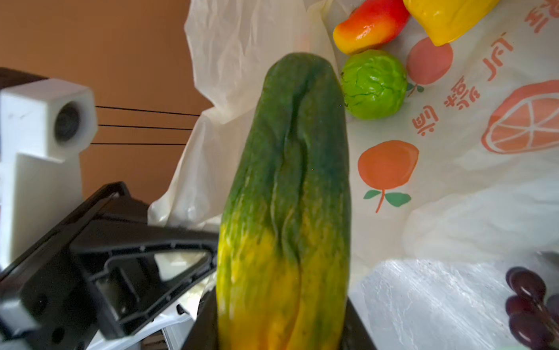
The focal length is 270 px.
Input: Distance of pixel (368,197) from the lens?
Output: Somewhere near 248 millimeters.
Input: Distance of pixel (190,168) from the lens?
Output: Somewhere near 145 millimeters.
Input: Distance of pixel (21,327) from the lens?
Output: Somewhere near 123 millimeters.
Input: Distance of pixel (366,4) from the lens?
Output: Somewhere near 268 millimeters.
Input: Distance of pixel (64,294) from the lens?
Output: Somewhere near 137 millimeters.
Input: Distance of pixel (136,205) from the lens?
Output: Somewhere near 164 millimeters.
